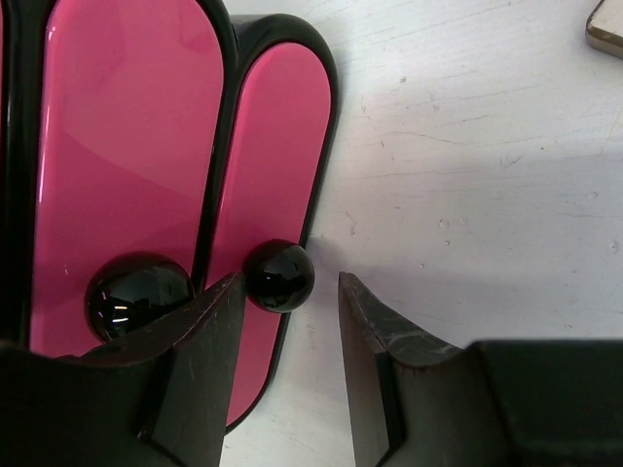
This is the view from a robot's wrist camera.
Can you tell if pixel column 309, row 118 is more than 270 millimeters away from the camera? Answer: Nope
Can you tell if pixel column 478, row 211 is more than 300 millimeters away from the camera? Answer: Nope
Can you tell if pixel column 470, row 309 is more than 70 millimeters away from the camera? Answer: Yep
